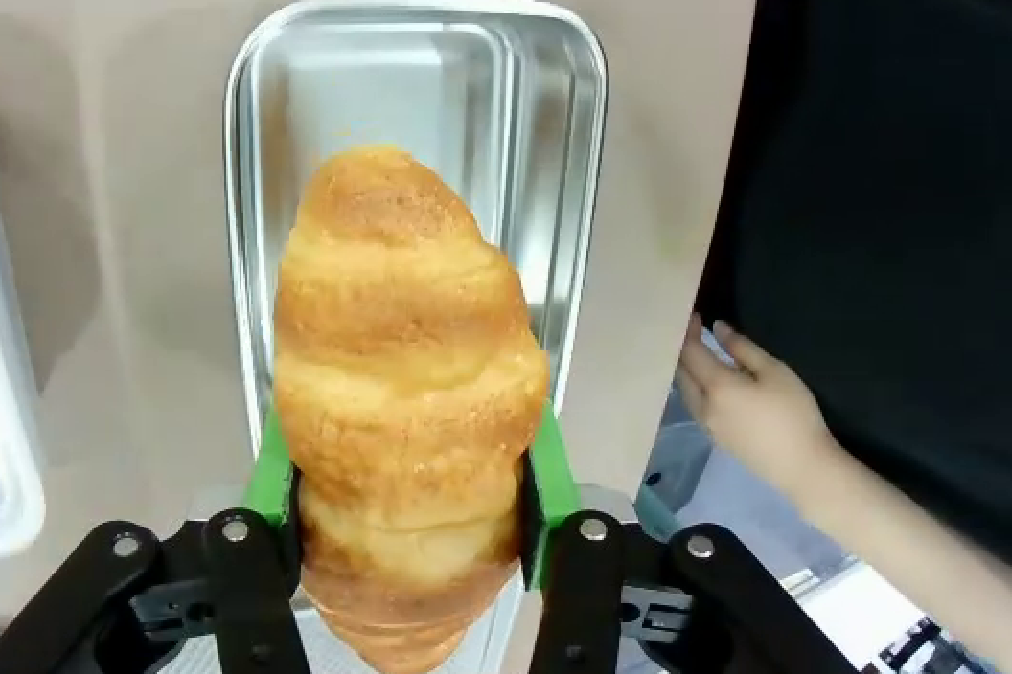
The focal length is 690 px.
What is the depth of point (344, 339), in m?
0.110
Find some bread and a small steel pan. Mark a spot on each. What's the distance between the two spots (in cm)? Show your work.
Bread: pixel (403, 403), depth ≈ 10.7 cm
Small steel pan: pixel (376, 77), depth ≈ 25.9 cm
Offset across the image ≈ 8.9 cm
Depth offset = 25.9 - 10.7 = 15.2 cm
Straight-line distance = √(offset across the image² + depth offset²) = √(8.9² + 15.2²) = 17.6 cm
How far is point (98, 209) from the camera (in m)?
0.241
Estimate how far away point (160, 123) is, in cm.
23.7
